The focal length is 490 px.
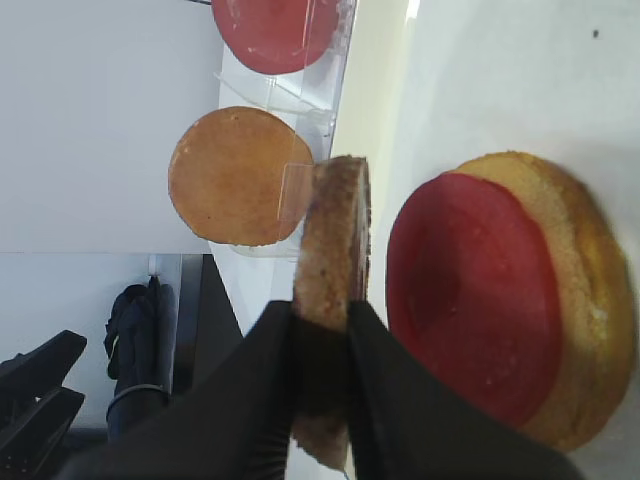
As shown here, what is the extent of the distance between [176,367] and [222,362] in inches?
39.07

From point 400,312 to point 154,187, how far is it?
26.59 inches

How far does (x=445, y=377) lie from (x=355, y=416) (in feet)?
0.256

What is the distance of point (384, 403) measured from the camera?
7.3cm

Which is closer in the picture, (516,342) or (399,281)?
(516,342)

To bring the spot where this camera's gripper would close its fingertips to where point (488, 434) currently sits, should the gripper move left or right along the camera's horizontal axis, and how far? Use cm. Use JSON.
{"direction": "right", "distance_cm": 2.1}

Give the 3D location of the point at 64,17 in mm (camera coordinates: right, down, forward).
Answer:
(-359, -288, 683)

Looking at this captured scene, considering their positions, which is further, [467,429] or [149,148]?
[149,148]

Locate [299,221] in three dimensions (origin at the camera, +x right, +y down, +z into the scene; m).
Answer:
(-0.016, -0.002, 0.340)

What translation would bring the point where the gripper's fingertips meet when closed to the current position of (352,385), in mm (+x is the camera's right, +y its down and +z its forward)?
(6, 1, -17)

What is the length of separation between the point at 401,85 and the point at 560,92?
98 mm

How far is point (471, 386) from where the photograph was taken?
6.13 inches

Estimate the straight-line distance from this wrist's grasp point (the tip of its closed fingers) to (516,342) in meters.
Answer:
0.059

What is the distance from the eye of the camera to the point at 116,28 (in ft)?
2.334

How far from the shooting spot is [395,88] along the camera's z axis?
247mm

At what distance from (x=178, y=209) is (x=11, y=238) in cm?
55.2

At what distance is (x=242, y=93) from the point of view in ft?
1.894

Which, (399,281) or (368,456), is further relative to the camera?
(399,281)

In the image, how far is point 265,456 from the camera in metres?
0.070

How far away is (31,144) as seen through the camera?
0.708 m

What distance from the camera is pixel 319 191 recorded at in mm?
120

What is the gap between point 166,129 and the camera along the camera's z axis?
773mm

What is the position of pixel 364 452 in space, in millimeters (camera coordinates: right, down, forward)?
(7, 40, 86)

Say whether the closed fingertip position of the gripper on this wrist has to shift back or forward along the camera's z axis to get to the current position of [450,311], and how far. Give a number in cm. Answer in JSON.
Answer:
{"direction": "forward", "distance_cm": 4.6}

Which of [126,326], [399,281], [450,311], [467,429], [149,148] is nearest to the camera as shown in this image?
[467,429]

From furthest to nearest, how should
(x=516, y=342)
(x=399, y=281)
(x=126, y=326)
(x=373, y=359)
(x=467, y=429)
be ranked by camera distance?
(x=126, y=326) → (x=399, y=281) → (x=516, y=342) → (x=373, y=359) → (x=467, y=429)
